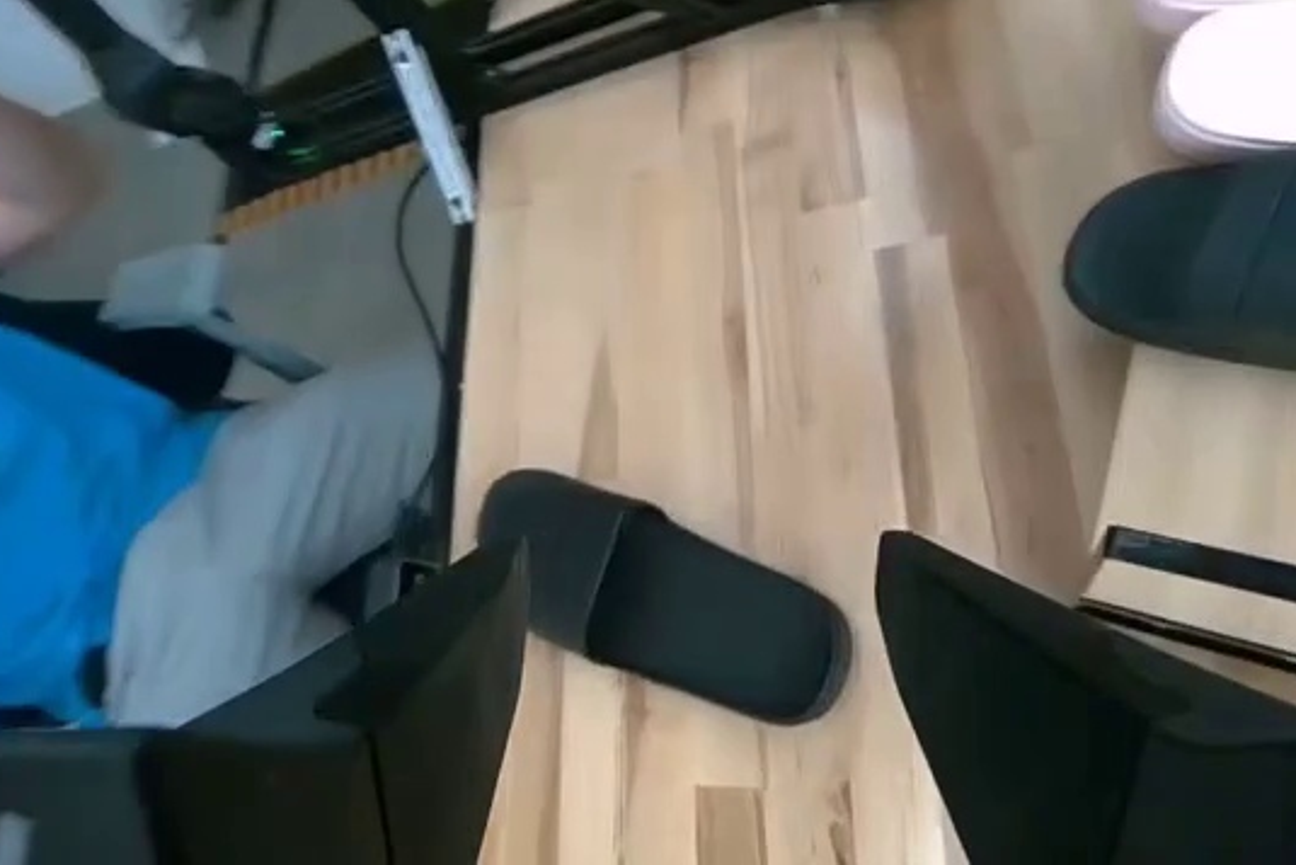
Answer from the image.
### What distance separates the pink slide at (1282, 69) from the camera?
36.8 cm

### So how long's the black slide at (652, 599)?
24.6 cm

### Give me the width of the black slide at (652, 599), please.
8.7 cm

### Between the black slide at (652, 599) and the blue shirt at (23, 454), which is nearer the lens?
the black slide

